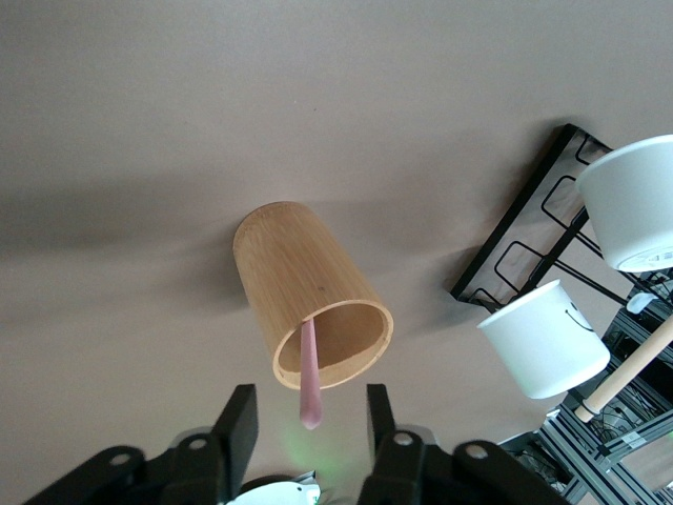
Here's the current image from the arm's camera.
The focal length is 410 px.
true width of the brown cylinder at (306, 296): 2.9 in
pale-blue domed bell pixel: not visible
